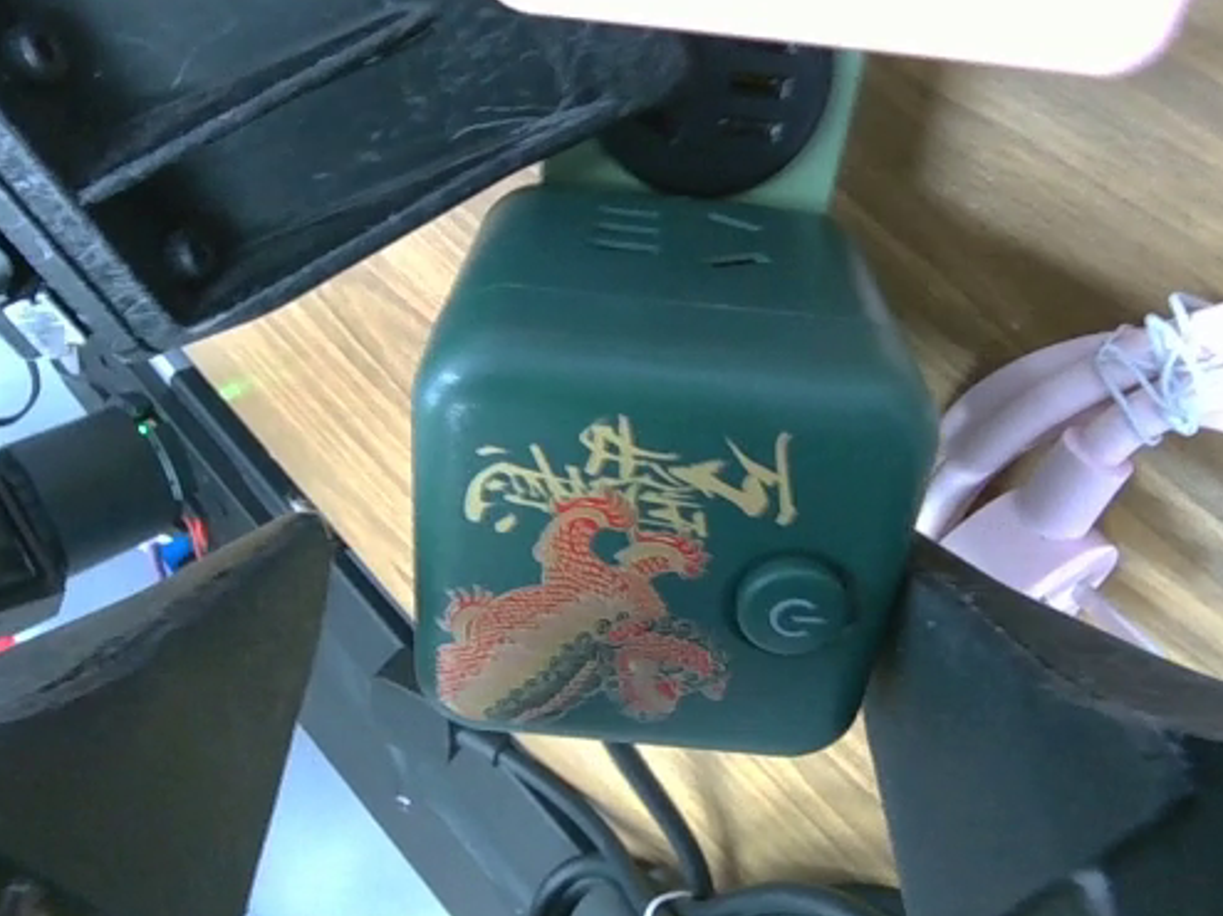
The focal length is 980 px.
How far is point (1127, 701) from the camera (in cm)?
7.5
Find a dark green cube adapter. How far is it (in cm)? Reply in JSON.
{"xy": [677, 412], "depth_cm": 10.1}
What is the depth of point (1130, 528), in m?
0.17
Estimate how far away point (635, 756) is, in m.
0.28
